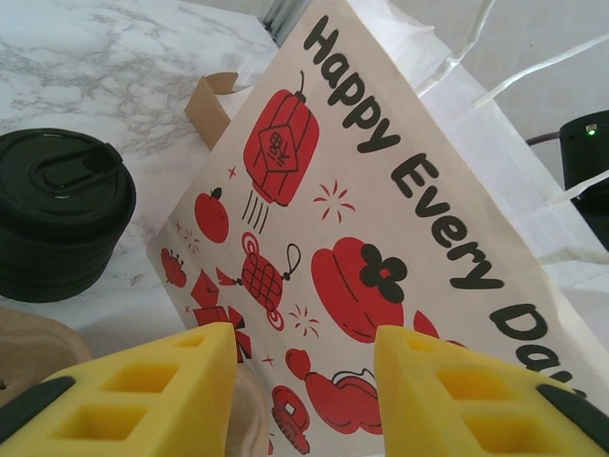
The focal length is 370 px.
Question: From this vantage point, how far off is the point at x=491, y=129? Use centimeters.
Answer: 23.6 cm

Question: For this image, determine the depth of the point at x=59, y=214. Use centimeters.
Answer: 21.1 cm

Question: Looking at this photo, would you say the point at x=119, y=57 is nearer to the camera than the point at x=78, y=286?
Answer: no

